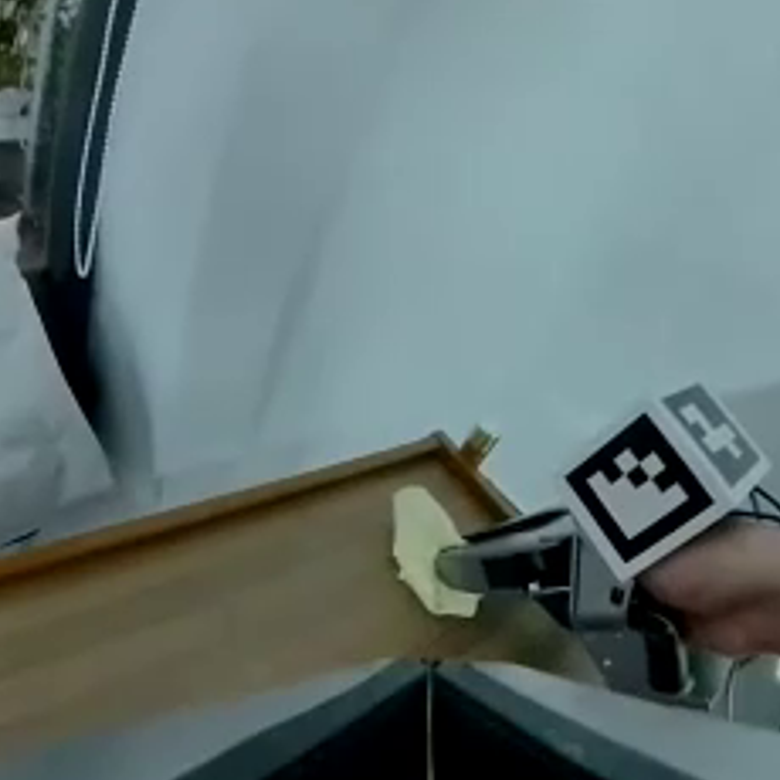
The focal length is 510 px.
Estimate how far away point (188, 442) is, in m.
0.49
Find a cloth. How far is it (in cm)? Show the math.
Location: (429, 551)
Endpoints: (407, 485), (447, 615)
Apparent span = √((447 − 407)² + (615 − 485)²) = 136 px
Physical span ≈ 9.6 cm
Depth = focal length × physical span / apparent span = 510 × 9.6 / 136 = 36.0 cm
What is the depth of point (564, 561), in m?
0.27
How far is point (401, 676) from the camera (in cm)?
9.3
